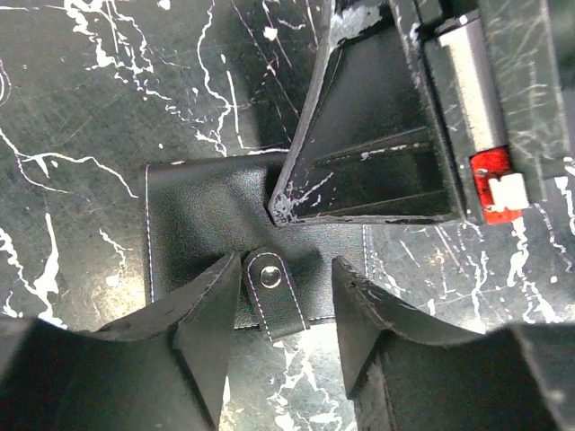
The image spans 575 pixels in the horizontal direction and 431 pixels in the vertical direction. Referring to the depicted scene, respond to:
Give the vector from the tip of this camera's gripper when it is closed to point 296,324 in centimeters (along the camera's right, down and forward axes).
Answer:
(0.5, 2.9, 1.2)

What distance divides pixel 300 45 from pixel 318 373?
0.165 meters

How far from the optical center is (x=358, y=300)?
3.80 inches

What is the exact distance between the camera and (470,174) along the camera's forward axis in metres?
0.087

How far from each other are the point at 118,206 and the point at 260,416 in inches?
4.81

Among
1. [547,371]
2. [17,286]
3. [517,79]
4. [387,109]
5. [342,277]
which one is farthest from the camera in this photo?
[17,286]

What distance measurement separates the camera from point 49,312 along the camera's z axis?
149 mm

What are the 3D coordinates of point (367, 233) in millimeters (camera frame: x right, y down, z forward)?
(41, 7, 182)

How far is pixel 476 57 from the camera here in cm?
7.6

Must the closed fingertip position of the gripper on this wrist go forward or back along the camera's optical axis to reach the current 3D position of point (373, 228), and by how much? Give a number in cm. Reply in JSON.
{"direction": "forward", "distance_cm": 3.4}

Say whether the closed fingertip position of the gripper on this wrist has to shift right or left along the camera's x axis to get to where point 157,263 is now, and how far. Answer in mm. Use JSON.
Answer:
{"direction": "left", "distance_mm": 55}

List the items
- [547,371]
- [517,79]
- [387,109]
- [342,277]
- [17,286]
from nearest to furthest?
[547,371]
[517,79]
[387,109]
[342,277]
[17,286]

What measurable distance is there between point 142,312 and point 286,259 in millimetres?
82

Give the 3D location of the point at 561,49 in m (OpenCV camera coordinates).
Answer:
(0.057, -0.036, 0.073)

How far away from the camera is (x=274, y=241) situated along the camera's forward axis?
0.527 feet

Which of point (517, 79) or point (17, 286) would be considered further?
point (17, 286)

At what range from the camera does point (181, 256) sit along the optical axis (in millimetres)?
153

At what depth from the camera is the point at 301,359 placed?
177mm

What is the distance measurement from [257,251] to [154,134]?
7.0cm

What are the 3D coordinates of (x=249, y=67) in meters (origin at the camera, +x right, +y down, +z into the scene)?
(-0.019, -0.072, 0.166)

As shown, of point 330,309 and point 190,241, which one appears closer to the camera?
point 190,241

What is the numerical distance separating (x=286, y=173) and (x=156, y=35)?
0.296ft

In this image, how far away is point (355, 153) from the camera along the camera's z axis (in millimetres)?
113

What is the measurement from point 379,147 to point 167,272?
10.3cm

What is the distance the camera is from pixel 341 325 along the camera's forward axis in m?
0.124

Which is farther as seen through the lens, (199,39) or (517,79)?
(199,39)

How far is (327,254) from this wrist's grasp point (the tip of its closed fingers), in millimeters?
30
